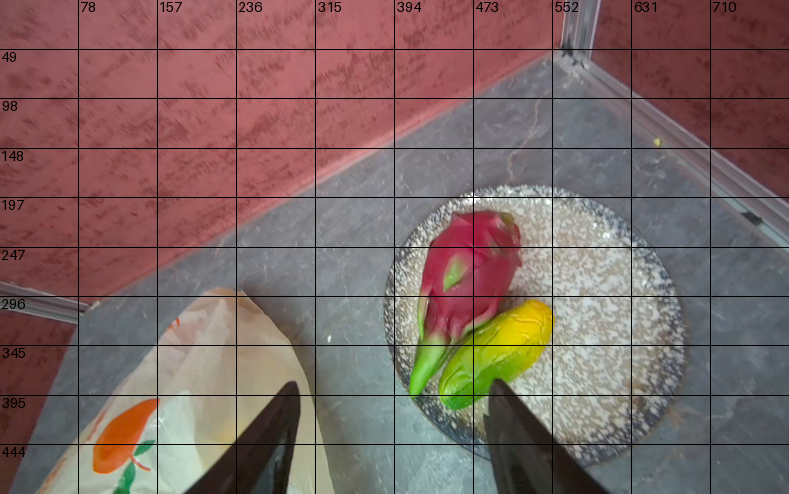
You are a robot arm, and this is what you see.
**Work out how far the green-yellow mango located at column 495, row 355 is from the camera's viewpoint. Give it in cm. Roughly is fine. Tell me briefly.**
Looks like 24 centimeters.

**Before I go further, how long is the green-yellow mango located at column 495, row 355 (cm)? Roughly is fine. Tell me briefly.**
12 centimeters end to end.

